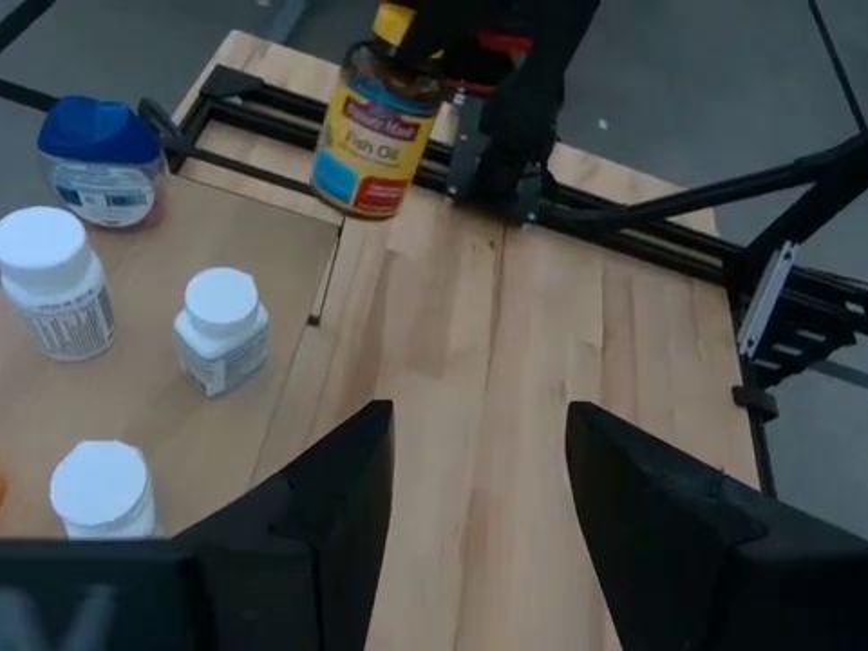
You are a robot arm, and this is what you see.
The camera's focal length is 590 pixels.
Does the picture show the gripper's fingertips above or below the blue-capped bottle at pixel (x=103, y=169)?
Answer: below
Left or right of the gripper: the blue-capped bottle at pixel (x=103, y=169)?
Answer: left
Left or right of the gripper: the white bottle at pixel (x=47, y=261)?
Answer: left
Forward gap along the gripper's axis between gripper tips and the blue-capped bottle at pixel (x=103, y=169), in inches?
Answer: 11.5
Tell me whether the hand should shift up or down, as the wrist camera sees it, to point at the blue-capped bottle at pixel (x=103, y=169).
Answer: up
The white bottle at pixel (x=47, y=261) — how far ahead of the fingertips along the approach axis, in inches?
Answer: 7.8
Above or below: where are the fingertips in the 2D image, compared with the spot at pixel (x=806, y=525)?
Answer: above
